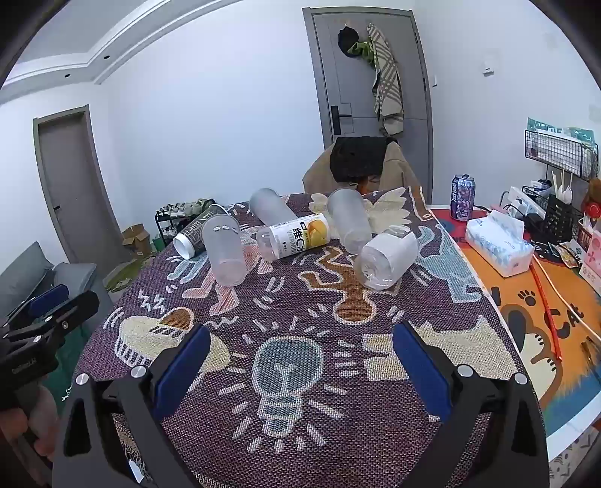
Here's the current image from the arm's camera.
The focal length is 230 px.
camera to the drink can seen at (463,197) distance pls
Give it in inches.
17.6 inches
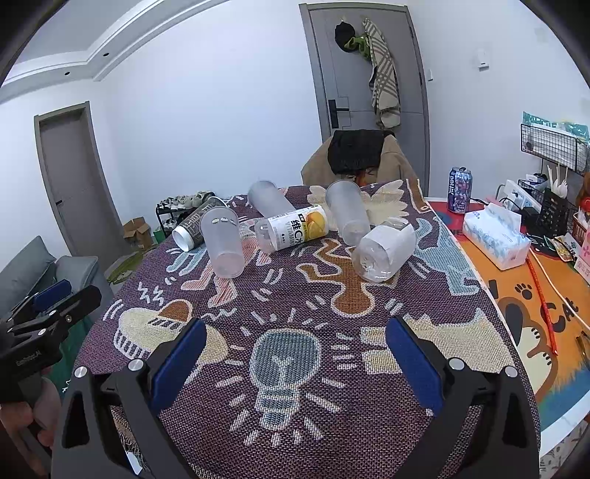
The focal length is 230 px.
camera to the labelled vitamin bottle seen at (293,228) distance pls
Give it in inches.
15.7 inches
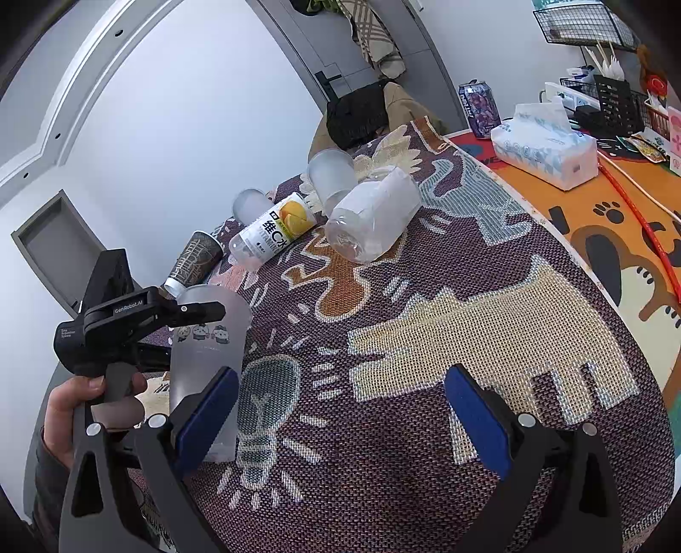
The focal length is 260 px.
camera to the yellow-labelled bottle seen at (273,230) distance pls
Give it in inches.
14.0 inches
